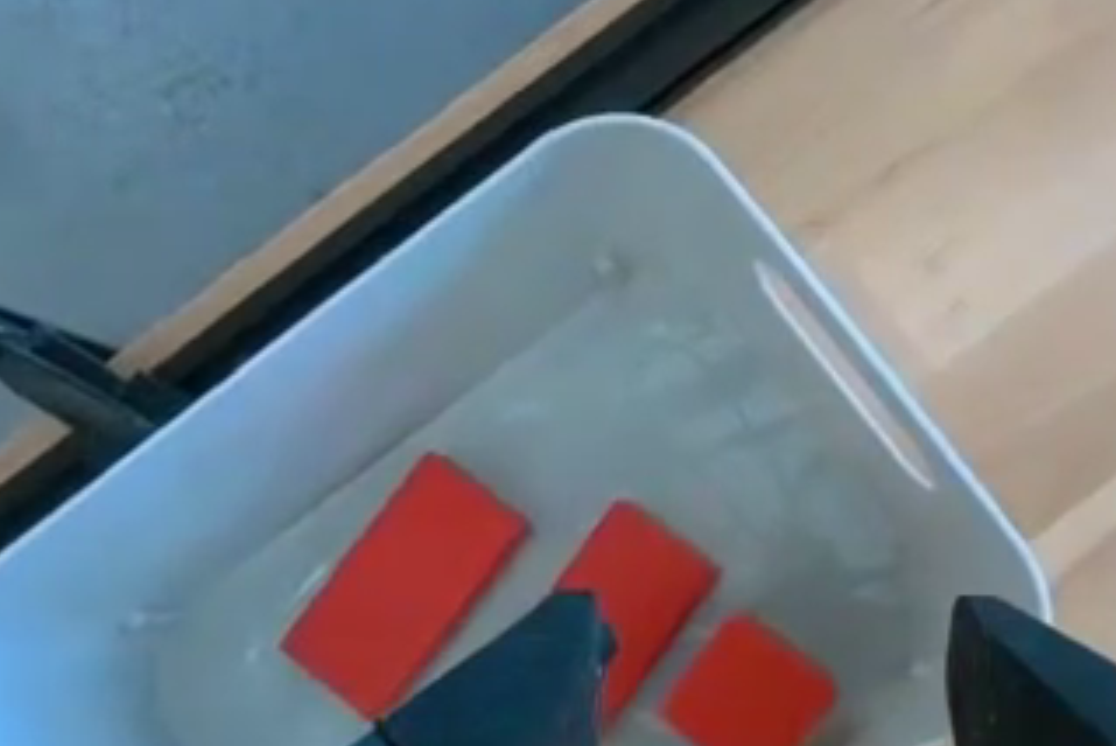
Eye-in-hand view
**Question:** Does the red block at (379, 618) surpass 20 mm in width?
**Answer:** Yes.

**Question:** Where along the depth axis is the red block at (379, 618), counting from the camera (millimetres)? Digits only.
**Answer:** 271

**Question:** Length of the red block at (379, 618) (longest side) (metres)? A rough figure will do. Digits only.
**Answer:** 0.06

